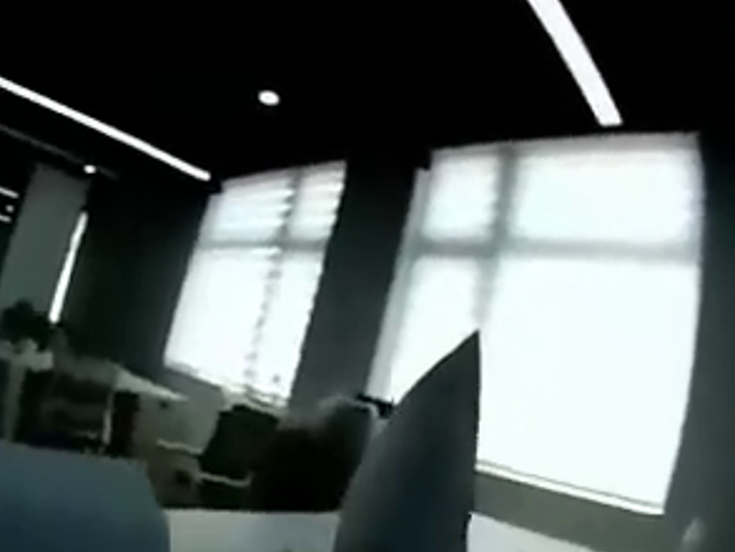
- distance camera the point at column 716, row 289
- 1991 millimetres
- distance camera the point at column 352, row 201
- 3576 millimetres
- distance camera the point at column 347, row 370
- 3151 millimetres
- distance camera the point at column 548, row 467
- 2267 millimetres
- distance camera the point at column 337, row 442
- 2544 millimetres
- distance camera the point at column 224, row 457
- 2658 millimetres
